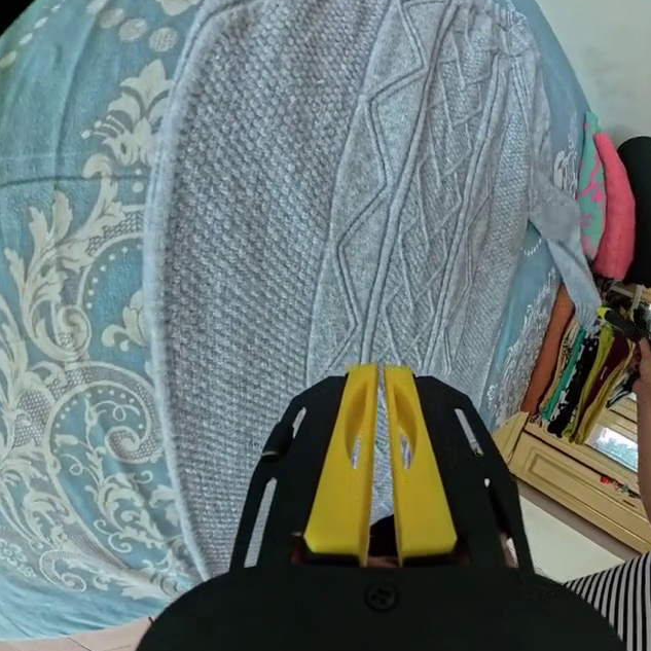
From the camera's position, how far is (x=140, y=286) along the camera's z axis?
5.96 inches

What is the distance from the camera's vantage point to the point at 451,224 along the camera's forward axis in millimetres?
262

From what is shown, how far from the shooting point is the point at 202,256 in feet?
0.517

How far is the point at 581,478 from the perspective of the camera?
1031 millimetres

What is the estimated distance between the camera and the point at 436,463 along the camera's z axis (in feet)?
0.231

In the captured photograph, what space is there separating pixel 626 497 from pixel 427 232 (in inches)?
74.42

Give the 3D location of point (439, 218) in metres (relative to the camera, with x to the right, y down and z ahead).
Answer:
(0.101, -0.103, 0.250)

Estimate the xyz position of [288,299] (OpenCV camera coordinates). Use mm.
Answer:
(-25, -17, 196)

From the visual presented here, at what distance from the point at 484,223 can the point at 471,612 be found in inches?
13.65

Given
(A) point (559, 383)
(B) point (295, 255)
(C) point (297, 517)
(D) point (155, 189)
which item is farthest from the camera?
(A) point (559, 383)

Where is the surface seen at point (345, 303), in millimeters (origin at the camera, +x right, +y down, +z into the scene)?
(15, -17, 222)

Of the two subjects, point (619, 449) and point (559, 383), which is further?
point (619, 449)

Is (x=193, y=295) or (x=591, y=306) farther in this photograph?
(x=591, y=306)

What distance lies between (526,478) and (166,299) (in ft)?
6.396

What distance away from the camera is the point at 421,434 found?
81mm

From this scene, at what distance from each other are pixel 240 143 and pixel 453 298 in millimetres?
250

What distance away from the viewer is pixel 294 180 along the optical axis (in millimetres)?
173

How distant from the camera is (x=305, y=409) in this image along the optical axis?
0.317 ft

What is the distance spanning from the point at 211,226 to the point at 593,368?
77.7 centimetres

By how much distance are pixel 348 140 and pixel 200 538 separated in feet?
1.061

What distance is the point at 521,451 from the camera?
133.0cm

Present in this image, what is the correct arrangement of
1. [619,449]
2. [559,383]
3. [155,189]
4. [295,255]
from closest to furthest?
[155,189]
[295,255]
[559,383]
[619,449]

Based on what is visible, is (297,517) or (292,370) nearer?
(297,517)
